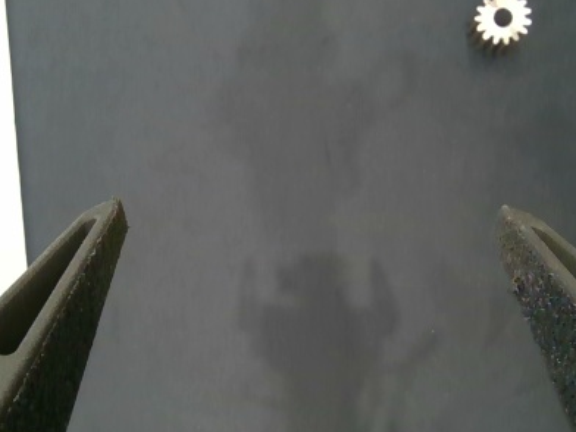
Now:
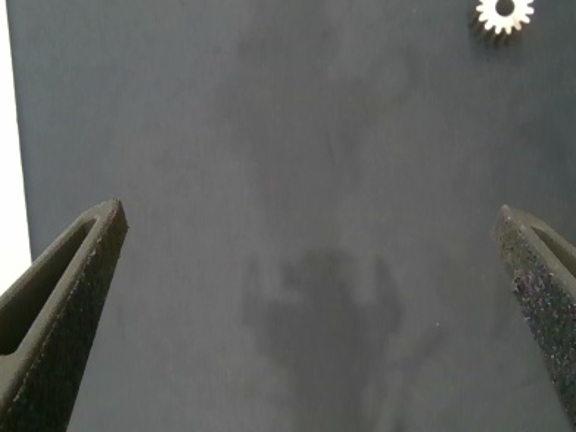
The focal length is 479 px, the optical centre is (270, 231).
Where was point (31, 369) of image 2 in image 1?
on the gripper
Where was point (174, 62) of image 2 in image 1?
[173, 66]
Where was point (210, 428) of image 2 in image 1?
out of view
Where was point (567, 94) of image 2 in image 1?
[564, 105]
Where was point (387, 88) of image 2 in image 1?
[385, 96]
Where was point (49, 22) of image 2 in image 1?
[49, 24]
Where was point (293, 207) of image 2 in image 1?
[290, 213]
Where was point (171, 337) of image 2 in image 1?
[166, 340]
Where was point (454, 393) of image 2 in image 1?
[448, 400]
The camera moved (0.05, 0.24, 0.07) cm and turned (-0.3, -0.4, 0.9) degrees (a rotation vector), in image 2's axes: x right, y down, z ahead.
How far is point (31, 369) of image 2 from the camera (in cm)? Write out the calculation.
Match in image 1: it moves with the camera, so can't triangulate
Depth by eye ≈ 7.5 cm
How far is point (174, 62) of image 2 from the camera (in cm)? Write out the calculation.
Match in image 1: (173, 66)
Lens distortion: small
Corrected for the turn = (173, 66) rotated by (0.3, 0.4, -0.9) degrees = (174, 65)
Shift in y = 65 - 62 = 3 px, too small to triangulate
Depth by eye ≈ 42.5 cm
